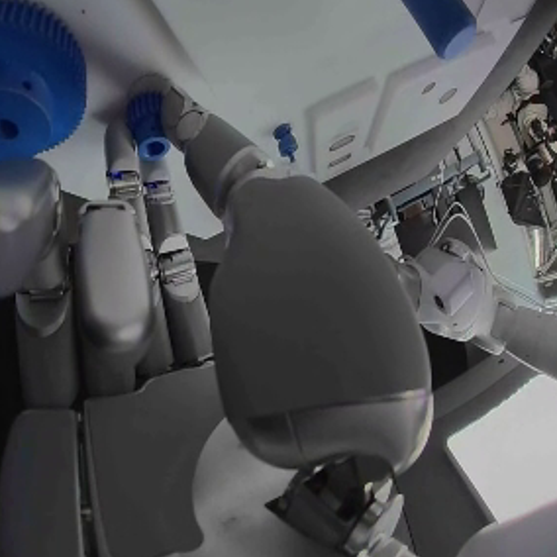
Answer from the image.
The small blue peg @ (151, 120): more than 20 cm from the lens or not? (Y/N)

N

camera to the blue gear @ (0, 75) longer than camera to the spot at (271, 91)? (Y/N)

N

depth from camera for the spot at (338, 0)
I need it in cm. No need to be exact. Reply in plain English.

Approximately 8 cm.

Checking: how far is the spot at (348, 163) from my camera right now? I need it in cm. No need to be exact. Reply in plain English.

28 cm.

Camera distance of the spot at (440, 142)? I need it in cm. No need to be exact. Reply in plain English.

Maybe 40 cm.

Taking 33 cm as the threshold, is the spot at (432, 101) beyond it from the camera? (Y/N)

N

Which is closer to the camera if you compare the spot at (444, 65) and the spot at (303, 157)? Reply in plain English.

The spot at (444, 65) is closest.

